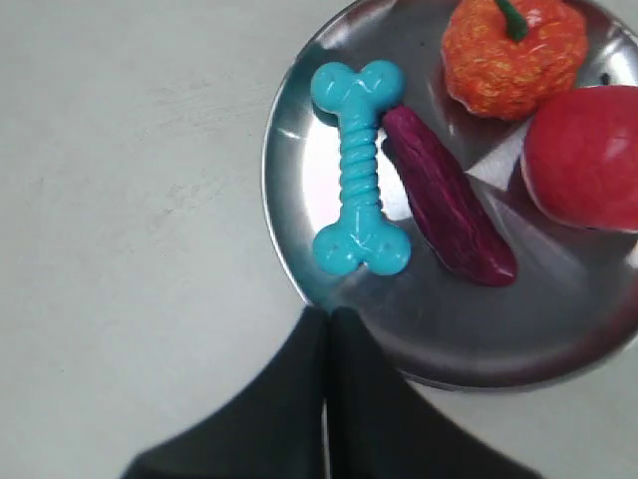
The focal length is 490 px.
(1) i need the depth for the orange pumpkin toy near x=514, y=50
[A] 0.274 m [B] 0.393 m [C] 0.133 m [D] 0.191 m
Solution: A
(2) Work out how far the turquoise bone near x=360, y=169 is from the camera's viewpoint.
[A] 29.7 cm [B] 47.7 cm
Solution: A
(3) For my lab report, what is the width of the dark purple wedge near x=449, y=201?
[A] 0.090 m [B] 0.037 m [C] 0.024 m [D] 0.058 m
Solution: B
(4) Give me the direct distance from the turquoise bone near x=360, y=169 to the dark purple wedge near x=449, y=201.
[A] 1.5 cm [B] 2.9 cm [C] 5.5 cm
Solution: C
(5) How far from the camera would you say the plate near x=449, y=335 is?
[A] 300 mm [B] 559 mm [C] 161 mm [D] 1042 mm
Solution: A
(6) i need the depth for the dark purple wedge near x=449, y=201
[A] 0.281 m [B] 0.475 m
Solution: A
